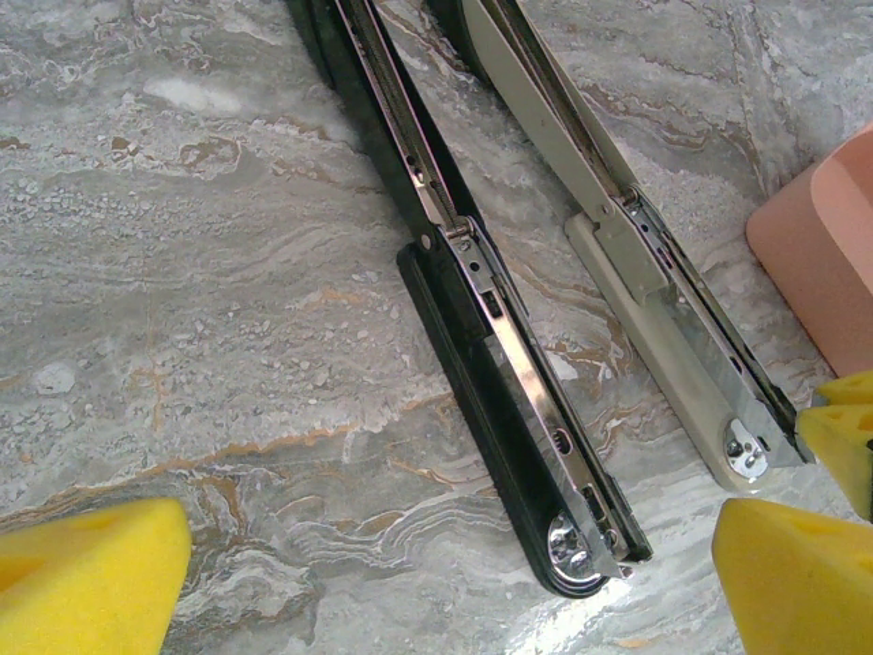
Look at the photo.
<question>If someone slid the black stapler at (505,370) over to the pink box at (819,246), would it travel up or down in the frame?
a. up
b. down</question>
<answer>a.</answer>
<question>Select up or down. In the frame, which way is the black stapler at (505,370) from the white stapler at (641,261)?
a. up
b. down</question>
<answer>b.</answer>
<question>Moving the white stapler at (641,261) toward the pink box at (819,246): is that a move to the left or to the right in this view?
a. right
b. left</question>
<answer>a.</answer>
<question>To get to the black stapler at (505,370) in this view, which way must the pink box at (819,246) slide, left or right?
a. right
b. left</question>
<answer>b.</answer>
